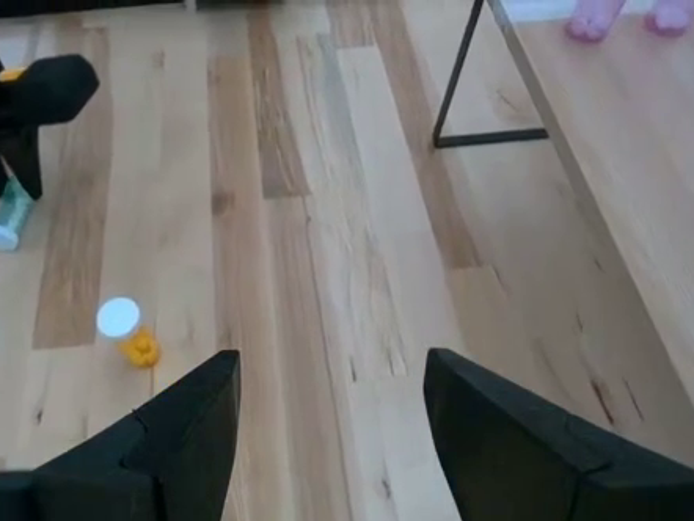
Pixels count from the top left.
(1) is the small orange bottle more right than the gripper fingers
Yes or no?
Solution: no
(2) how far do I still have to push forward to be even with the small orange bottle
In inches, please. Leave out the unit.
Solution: 7.3
